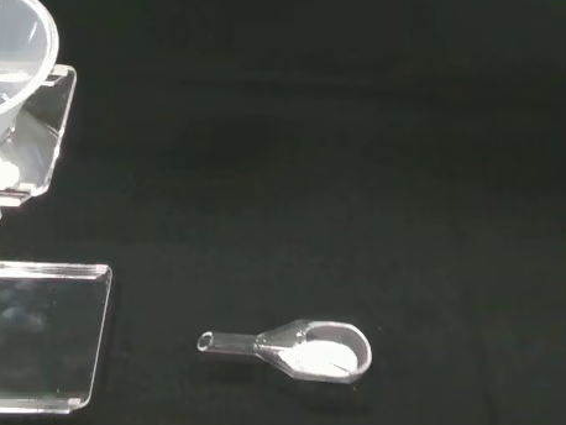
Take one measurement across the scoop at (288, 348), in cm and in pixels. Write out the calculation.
Real size ≈ 10.8 cm
Edges: (197, 343), (371, 354)
Size in the image = sqrt((371 - 197)^2 + (354 - 343)^2) = 174 px
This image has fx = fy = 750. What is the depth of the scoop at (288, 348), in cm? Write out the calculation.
Depth = focal length * real size / size in the image = 750 * 10.8 / 174 = 46.6 cm
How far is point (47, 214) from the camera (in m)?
0.521
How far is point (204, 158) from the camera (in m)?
0.571
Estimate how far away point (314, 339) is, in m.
0.472
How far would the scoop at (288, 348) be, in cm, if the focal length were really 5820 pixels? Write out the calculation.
Depth = focal length * real size / size in the image = 5820 * 10.8 / 174 = 361.2 cm
